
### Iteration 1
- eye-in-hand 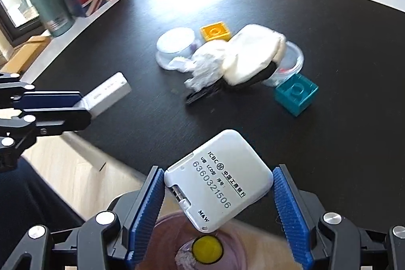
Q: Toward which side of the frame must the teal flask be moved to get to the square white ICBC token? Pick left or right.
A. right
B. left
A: A. right

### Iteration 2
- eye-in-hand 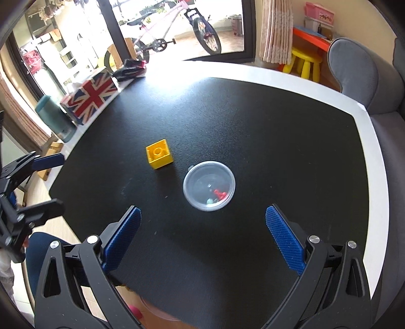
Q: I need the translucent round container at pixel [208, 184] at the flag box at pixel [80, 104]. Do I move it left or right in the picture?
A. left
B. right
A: A. left
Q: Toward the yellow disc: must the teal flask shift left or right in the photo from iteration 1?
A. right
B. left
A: A. right
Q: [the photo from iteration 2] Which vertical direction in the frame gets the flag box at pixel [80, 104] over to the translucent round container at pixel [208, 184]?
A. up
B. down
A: B. down
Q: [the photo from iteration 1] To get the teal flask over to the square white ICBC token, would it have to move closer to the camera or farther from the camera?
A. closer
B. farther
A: A. closer
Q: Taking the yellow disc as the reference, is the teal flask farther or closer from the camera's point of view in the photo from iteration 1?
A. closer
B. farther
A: A. closer
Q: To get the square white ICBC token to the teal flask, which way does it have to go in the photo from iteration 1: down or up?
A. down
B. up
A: B. up
